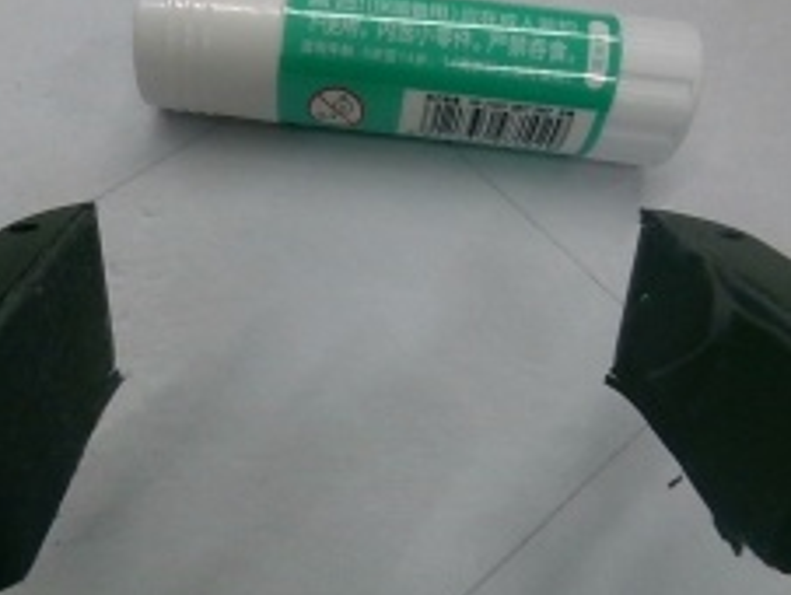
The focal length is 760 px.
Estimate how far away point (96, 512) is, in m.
0.118
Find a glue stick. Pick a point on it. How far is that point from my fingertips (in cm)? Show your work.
Where the fingertips would meet: pixel (348, 296), depth ≈ 10.8 cm
Glue stick: pixel (271, 47), depth ≈ 12.9 cm
Ahead = object depth - fingertip depth = 12.9 - 10.8 = 2.1 cm
Right of the fingertips ≈ -1.2 cm
Down from the fingertips ≈ -4.3 cm
Straight-line distance = √(ahead² + right² + down²) = √(2.1² + (-1.2)² + (-4.3)²) = 4.9 cm
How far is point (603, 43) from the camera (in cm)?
12.7
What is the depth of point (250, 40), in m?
0.129
